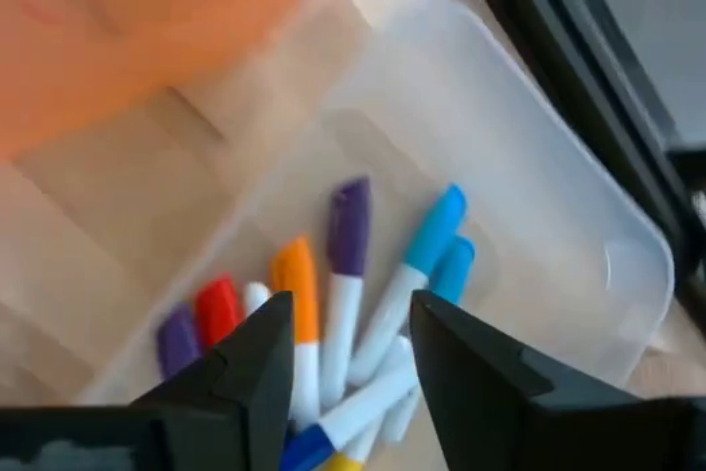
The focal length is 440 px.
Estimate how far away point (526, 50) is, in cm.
19.4
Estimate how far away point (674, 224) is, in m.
0.209
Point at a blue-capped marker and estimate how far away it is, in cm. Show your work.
Position in the image: (443, 221)
Edges: (351, 384), (460, 190)
Span in the image = sqrt((460 - 351)**2 + (384 - 190)**2) = 223 px
Actual span ~ 8.9 cm
Depth = focal length * actual span / span in the image = 440 * 8.9 / 223 = 17.6 cm
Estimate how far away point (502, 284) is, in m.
0.199
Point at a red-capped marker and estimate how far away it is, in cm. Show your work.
Position in the image: (218, 308)
Edges: (197, 319), (239, 303)
Span in the image = sqrt((239 - 197)**2 + (319 - 303)**2) = 45 px
Actual span ~ 1.5 cm
Depth = focal length * actual span / span in the image = 440 * 1.5 / 45 = 14.7 cm
